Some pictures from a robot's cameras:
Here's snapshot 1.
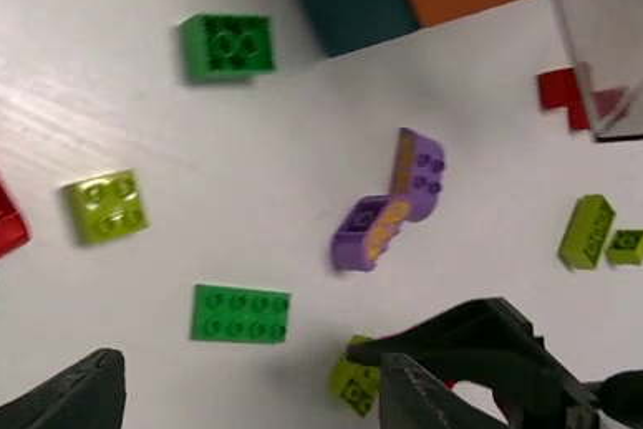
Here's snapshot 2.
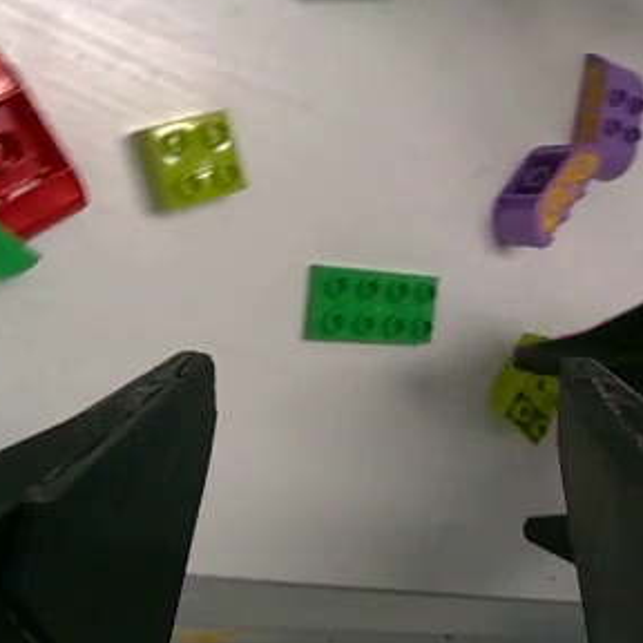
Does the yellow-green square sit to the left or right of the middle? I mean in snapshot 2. left
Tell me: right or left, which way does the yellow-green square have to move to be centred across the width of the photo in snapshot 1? right
